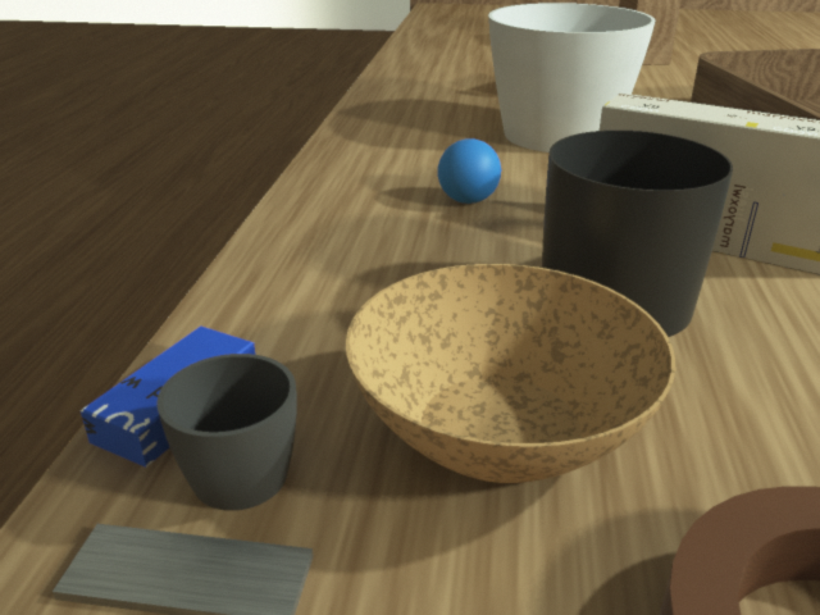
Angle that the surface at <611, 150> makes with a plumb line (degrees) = 1
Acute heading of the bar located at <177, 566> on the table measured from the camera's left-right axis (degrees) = 8
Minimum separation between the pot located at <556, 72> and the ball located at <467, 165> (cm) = 9
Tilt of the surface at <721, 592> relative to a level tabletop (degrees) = 0
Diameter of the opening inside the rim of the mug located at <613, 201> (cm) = 8
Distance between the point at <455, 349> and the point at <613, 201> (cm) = 10
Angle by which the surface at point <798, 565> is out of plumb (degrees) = 0
